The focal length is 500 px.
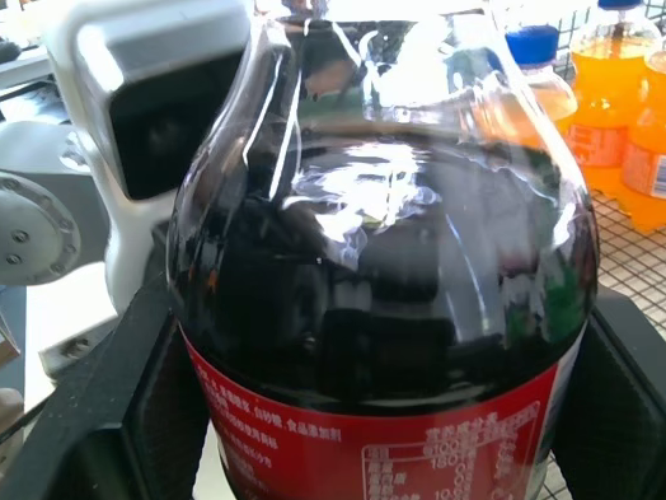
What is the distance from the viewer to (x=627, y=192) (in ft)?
1.214

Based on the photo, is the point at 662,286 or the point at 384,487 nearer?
the point at 384,487

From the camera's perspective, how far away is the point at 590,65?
35.6 cm

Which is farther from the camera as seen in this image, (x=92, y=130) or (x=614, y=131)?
(x=614, y=131)

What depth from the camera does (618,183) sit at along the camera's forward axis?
37.9 cm

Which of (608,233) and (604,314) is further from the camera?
(608,233)

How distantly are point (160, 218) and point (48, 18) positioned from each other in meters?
0.049

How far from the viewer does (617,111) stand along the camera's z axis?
0.358m

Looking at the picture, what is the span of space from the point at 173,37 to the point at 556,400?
94 millimetres

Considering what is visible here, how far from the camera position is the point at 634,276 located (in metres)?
0.347

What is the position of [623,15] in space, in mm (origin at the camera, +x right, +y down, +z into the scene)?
(201, -162, 346)

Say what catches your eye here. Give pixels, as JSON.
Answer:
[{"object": "dark bottle", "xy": [383, 322]}]

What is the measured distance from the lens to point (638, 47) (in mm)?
342

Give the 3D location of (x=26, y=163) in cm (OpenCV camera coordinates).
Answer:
(-11.3, -3.2, 18.2)

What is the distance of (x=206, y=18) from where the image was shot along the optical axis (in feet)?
0.339

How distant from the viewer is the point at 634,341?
68mm

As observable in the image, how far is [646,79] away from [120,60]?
1.152 feet
